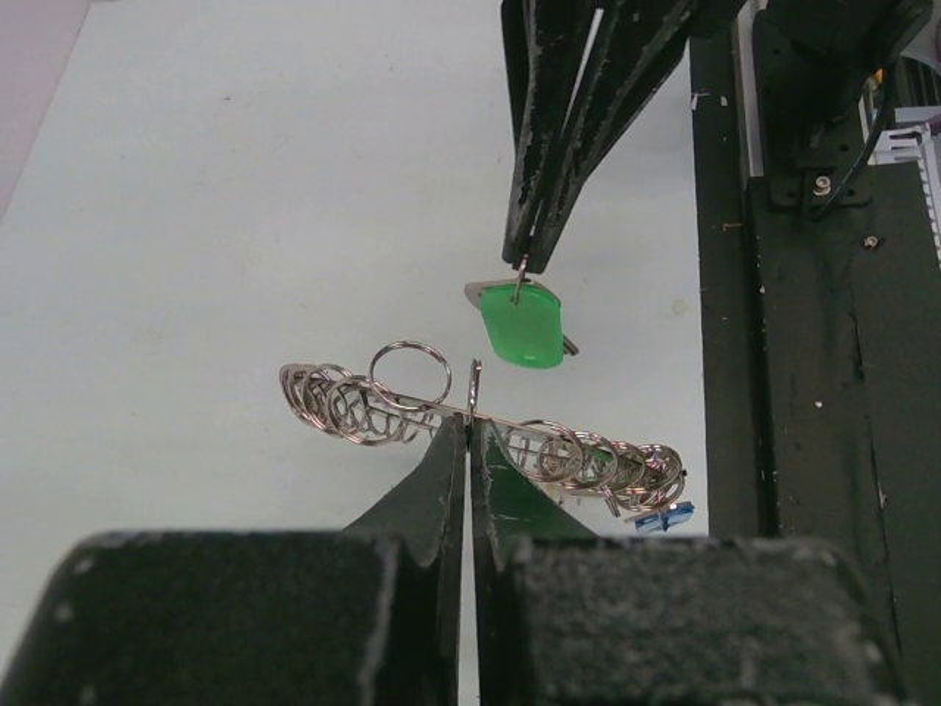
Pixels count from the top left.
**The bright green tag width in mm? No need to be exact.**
21 millimetres

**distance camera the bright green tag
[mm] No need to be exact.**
163 millimetres

